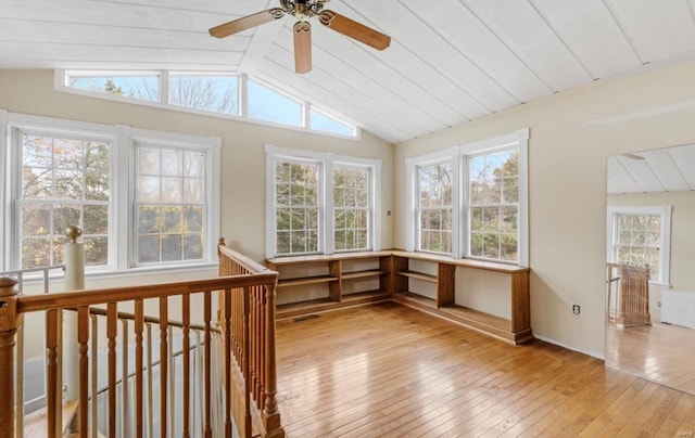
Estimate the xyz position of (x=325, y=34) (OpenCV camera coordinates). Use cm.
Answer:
(-22, -184, 317)

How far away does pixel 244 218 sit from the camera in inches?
171

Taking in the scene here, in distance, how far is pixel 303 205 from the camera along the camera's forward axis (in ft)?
16.1

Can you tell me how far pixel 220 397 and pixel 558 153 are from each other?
3.99 meters

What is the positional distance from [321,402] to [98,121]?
3.69m

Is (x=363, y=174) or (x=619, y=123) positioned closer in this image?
(x=619, y=123)

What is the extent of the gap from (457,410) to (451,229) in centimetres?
285

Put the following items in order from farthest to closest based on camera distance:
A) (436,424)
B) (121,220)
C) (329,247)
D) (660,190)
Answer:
(329,247)
(121,220)
(660,190)
(436,424)

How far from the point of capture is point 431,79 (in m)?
3.57

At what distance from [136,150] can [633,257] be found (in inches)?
209

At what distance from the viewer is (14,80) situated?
10.3 feet

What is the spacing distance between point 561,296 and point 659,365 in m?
0.90

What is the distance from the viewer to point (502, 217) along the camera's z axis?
162 inches

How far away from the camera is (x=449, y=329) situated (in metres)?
3.96

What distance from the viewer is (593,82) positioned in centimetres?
312

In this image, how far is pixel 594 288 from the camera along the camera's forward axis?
10.4ft

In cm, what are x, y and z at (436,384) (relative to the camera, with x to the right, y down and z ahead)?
(74, 138, 265)

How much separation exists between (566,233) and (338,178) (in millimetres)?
3183

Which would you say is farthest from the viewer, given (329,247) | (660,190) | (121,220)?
(329,247)

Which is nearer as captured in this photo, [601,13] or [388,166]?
[601,13]

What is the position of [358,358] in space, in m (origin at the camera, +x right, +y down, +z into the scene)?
(0.11, 1.38, 3.15)

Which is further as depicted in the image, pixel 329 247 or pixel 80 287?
pixel 329 247

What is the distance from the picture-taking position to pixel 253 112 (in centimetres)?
444
